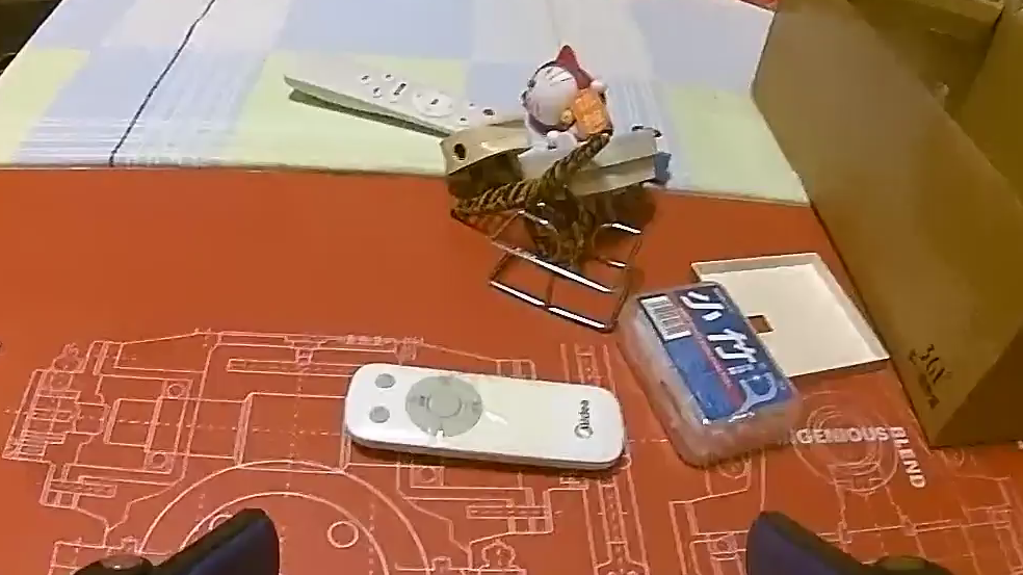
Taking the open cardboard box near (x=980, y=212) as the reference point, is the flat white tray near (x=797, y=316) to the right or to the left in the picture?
Left
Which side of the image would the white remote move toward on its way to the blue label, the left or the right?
Right
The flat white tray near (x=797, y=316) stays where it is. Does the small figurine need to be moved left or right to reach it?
Right
